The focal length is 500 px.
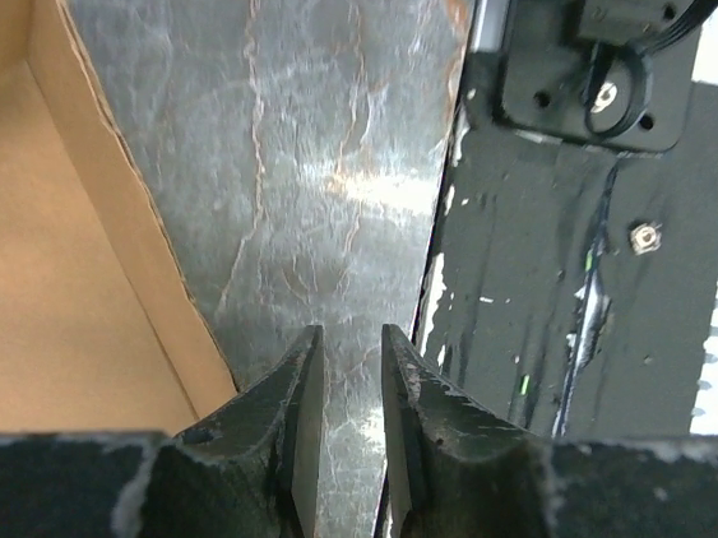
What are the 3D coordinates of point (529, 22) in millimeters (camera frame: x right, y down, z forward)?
(61, -88, 176)

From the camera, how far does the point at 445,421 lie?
8.0cm

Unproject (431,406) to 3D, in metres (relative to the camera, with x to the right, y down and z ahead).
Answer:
(0.013, 0.024, 0.087)

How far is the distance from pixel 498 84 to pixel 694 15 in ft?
0.22

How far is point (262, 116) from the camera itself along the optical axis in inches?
7.03

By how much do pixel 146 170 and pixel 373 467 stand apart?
137mm

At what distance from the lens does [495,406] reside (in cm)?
18.9

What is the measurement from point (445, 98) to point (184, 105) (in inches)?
3.72

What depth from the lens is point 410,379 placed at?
0.330ft

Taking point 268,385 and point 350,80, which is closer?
point 268,385

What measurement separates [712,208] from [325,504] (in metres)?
0.19

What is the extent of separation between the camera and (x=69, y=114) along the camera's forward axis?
161 millimetres

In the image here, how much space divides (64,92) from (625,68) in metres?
0.19

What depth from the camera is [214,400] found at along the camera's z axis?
0.17 meters

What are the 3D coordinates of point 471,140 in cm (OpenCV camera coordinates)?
(4.1, -4.7, 18.4)

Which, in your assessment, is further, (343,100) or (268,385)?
(343,100)

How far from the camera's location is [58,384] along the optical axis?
0.17 meters

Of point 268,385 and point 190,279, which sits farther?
point 190,279

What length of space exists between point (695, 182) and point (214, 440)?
0.20 m

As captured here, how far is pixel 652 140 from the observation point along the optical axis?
181 millimetres

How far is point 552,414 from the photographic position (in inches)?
7.50
